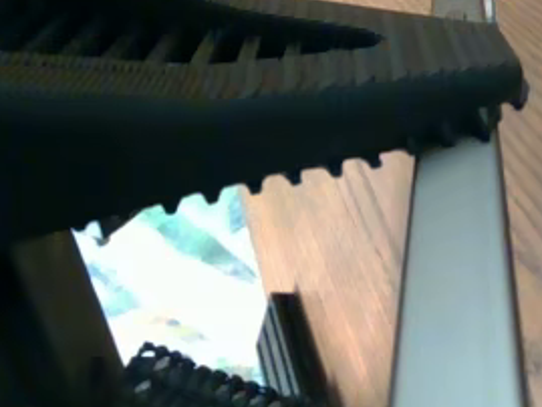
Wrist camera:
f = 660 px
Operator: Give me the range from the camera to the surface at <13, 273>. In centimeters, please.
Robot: 11.1
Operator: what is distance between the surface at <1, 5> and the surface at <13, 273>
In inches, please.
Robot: 1.8
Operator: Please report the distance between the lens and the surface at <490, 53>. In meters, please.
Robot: 0.064
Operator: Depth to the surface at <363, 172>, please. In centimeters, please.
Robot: 42.3
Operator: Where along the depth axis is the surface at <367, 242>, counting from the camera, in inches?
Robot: 16.0
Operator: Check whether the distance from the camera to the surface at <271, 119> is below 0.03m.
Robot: no
